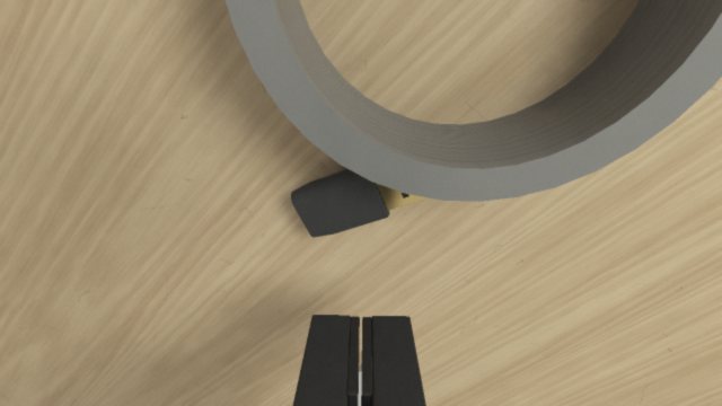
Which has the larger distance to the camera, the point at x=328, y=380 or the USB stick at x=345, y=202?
I'd go with the USB stick at x=345, y=202.
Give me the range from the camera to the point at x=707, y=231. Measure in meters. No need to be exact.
Close to 0.12 m.
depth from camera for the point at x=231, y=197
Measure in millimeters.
About 119 mm from the camera.
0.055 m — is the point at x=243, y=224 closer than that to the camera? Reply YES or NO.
NO
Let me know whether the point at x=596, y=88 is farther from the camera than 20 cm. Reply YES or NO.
NO
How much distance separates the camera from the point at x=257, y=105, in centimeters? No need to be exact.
10 cm or so.
